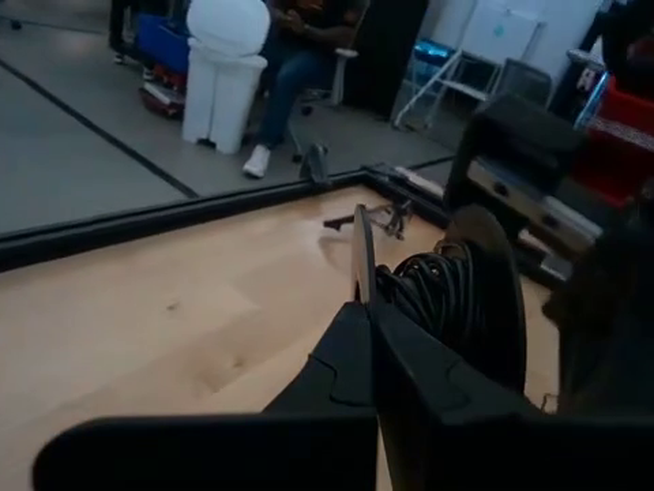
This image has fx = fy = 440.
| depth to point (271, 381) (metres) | 0.30 |
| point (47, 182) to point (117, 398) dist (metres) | 2.01 |
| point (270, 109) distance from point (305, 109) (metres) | 1.08 |
